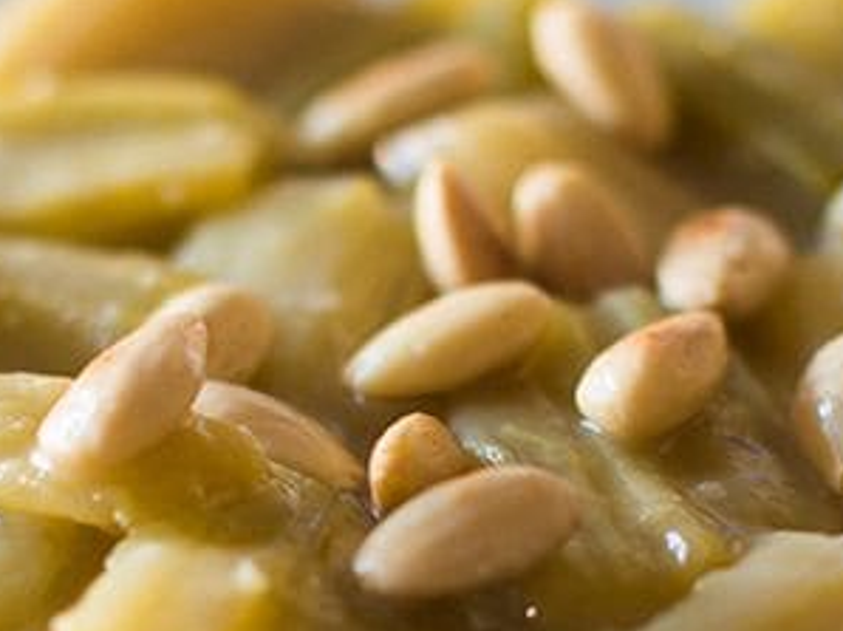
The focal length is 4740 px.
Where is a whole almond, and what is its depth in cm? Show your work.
Location: (468, 533)
Endpoints: (357, 572), (575, 496)
Apparent size = sqrt((575 - 357)^2 + (572 - 496)^2) = 231 px
Actual size ≈ 2.1 cm
Distance = focal length * actual size / apparent size = 4740 * 2.1 / 231 = 43.1 cm
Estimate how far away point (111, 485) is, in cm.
43.0
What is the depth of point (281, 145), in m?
0.51
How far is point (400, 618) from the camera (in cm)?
42.5
